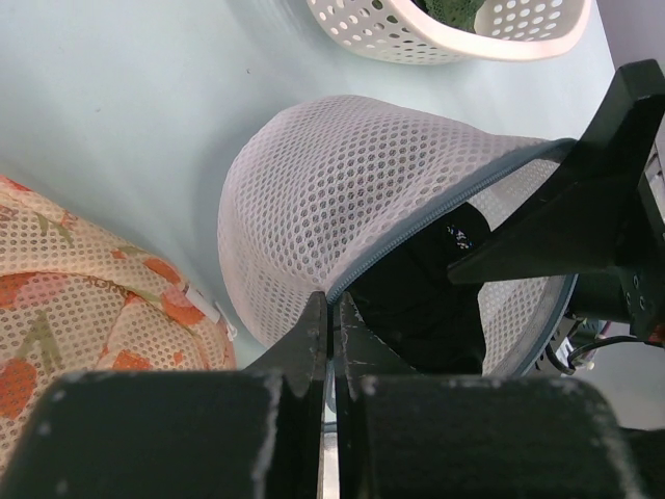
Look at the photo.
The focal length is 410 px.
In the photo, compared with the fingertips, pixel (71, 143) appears higher.
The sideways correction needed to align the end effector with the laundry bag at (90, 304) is 11 centimetres to the left.
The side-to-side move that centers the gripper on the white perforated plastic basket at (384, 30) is 3 centimetres to the right.
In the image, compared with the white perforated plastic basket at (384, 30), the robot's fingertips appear lower.
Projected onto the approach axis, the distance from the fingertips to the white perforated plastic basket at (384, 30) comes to 17 centimetres.
